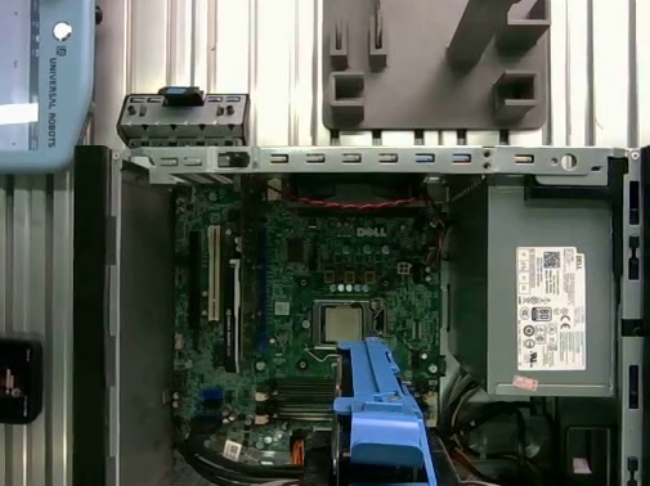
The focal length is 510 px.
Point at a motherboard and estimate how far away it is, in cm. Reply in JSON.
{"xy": [283, 277], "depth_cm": 46.3}
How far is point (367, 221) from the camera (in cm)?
46.0
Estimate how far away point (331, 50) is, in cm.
45.2
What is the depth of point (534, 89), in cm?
43.1
